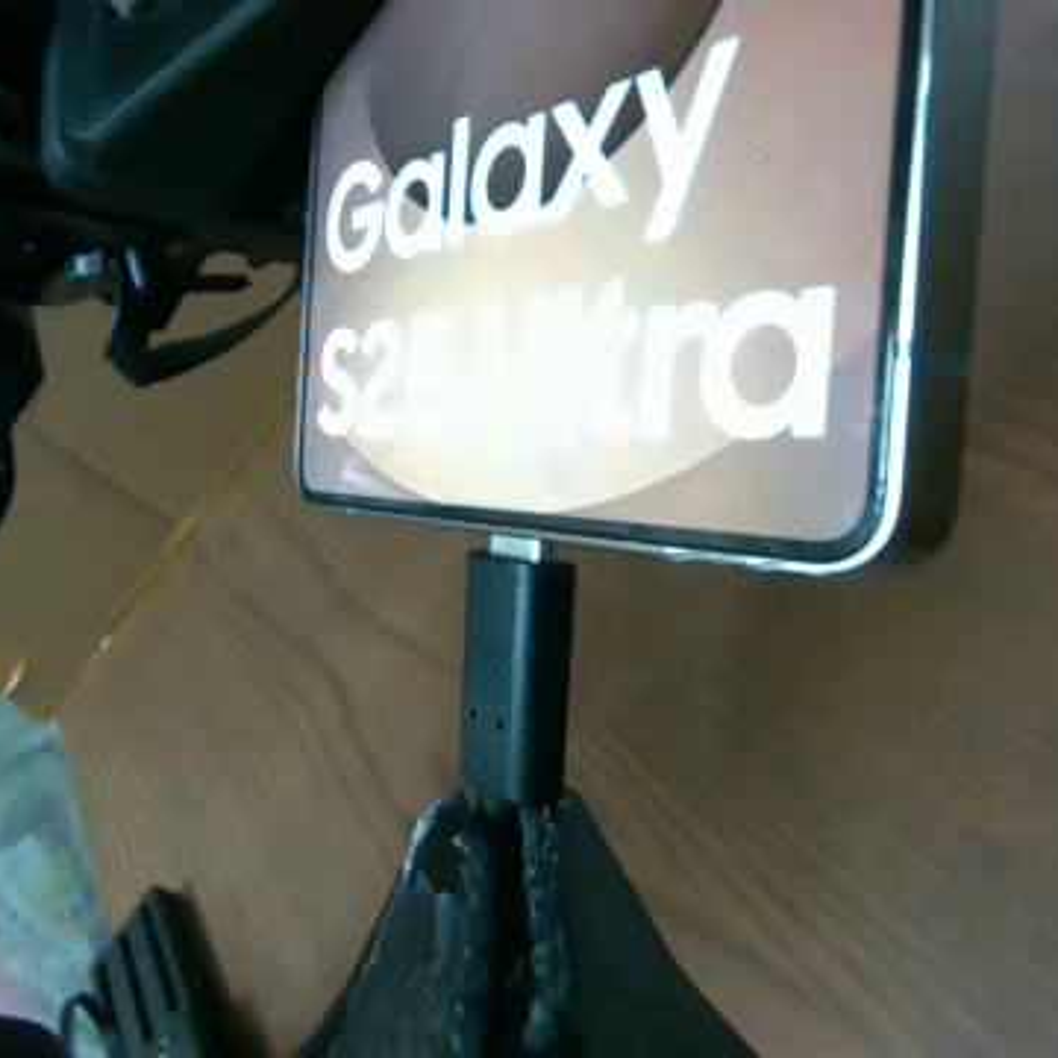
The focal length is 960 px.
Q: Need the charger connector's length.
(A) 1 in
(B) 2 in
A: A
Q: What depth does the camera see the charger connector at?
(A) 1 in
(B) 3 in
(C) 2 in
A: B
